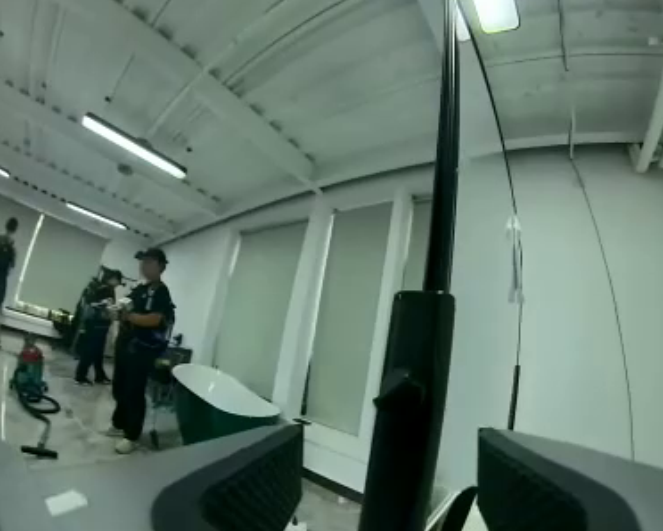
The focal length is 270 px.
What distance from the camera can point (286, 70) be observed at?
165.9cm

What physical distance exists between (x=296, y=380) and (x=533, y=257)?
202.3 cm

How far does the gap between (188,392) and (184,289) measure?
244.7 centimetres

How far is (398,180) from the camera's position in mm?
2202

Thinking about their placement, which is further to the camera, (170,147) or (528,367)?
(170,147)

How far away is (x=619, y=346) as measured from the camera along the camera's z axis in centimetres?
85.6

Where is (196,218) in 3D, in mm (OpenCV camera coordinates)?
(-2127, -760, 4210)

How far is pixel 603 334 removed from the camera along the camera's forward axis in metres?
0.939

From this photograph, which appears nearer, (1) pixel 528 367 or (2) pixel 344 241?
(1) pixel 528 367

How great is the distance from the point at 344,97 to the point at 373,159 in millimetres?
573

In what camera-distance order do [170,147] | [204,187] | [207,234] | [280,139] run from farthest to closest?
1. [207,234]
2. [204,187]
3. [170,147]
4. [280,139]

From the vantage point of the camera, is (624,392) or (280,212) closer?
(624,392)

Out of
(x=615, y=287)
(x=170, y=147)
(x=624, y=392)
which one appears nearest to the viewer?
(x=624, y=392)

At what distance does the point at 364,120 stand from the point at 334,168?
1.953ft

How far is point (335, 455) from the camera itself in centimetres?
165.6

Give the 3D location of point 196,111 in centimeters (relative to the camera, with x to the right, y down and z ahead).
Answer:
(-116.6, -130.1, 212.2)

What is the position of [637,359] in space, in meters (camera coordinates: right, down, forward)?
(1.509, 0.435, 0.768)

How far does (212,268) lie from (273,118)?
7.353 ft

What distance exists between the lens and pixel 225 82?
182.0 cm

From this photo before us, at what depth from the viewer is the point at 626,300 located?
900 millimetres

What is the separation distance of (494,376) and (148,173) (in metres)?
3.904

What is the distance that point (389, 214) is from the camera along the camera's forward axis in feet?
7.467

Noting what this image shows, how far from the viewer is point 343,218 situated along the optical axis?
262.7cm
